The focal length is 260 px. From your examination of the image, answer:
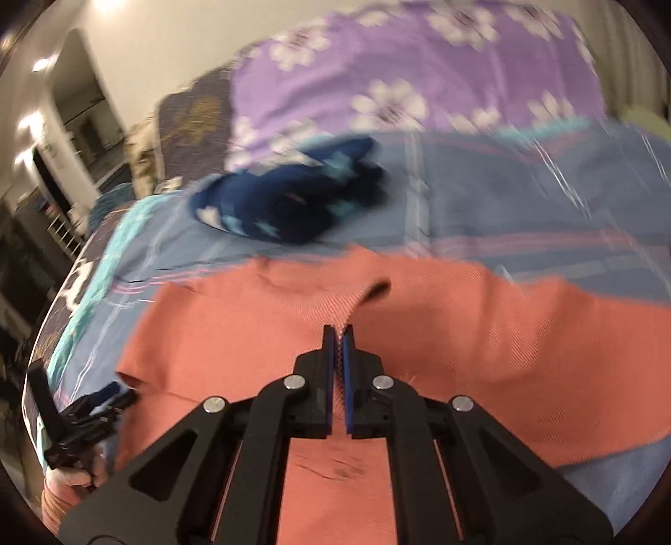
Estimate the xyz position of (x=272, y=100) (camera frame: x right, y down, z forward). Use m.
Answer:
(-0.231, -0.606, 0.779)

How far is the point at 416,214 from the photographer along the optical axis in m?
0.30

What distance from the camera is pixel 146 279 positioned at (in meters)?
0.47

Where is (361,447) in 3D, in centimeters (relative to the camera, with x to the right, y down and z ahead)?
(1.8, 13.0, 15.0)

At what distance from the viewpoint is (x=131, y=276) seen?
499 millimetres

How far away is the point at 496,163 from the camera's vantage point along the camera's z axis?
396mm

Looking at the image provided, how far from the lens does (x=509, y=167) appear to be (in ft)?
1.28

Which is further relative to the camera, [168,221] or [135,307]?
[168,221]

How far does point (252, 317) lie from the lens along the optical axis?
0.797ft

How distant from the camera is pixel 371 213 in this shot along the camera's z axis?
0.33 meters

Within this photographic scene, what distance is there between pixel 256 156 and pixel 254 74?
0.37 metres

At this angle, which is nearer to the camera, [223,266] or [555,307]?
[555,307]

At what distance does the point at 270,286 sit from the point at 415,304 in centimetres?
14.7

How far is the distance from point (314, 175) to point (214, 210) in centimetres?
20.7

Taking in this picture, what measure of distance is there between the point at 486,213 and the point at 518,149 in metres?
0.34

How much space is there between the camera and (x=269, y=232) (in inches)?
11.60

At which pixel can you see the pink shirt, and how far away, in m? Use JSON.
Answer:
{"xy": [461, 335], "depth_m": 0.172}

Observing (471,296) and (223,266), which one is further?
(223,266)
